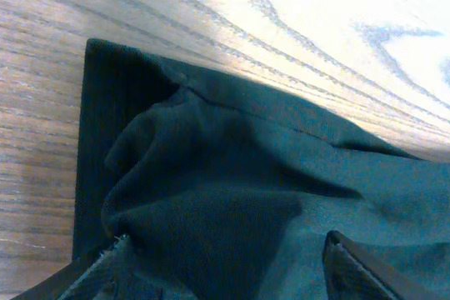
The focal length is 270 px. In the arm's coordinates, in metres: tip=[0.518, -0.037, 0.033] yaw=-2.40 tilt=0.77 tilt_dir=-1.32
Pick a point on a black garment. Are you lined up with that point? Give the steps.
Black garment: pixel (238, 172)
Going straight down, the gripper lands at: (202, 240)
Error right in the image ~ 0.026 m
Error up in the image ~ 0.032 m
Image right, in the arm's axes = (cos(yaw), sin(yaw)) = (cos(-2.40), sin(-2.40)) = (-0.737, -0.675)
Image up, in the arm's axes = (-sin(yaw), cos(yaw)) = (0.675, -0.737)
Move = error right * image right + error up * image up = 0.026 * (-0.737, -0.675) + 0.032 * (0.675, -0.737) = (0.002, -0.041) m
Goal = tip + move = (0.518, -0.037) + (0.002, -0.041) = (0.520, -0.078) m
Distance to move = sqrt(0.002**2 + (-0.041)**2) = 0.041 m
Lined up (within 0.02 m)? 0.041 >= 0.02, so no
